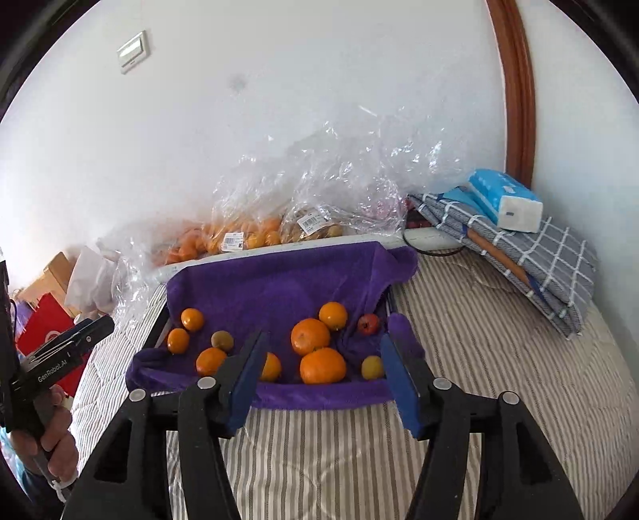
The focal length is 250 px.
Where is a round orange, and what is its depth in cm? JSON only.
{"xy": [309, 336], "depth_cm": 24.2}
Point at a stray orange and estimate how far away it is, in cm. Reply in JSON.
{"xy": [334, 315], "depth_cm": 26.4}
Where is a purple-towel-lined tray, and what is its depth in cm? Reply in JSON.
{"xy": [245, 295], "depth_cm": 35.1}
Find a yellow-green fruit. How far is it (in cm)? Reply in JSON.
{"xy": [371, 365], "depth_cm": 21.6}
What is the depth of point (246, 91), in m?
0.35
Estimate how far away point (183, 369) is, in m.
0.27
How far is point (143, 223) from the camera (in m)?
0.38
